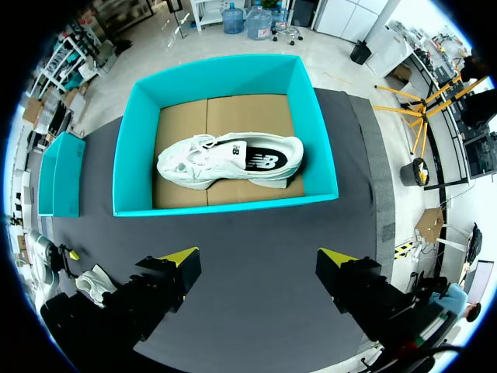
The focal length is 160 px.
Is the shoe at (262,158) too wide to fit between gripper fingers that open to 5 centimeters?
Yep
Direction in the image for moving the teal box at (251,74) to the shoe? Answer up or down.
Down
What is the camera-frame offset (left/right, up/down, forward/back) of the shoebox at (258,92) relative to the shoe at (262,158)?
Left by 1.0 centimeters; up by 19.3 centimeters; forward by 6.4 centimeters
